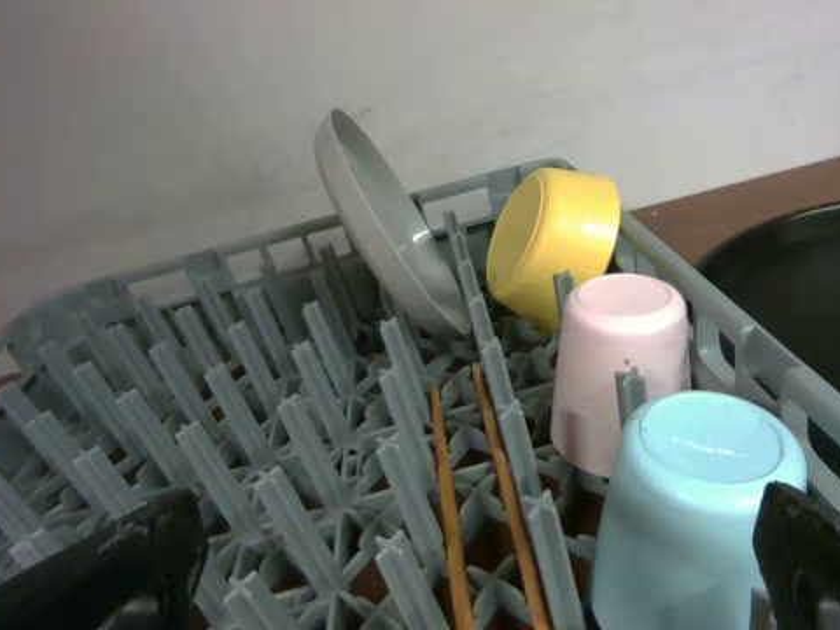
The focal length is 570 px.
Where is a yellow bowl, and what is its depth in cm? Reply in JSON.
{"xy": [559, 219], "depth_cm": 35.4}
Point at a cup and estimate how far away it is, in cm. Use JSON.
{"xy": [625, 331], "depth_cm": 25.3}
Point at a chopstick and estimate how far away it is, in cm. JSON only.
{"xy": [457, 567], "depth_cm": 26.0}
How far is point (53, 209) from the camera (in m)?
0.560
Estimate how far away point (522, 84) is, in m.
0.556
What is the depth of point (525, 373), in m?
0.382
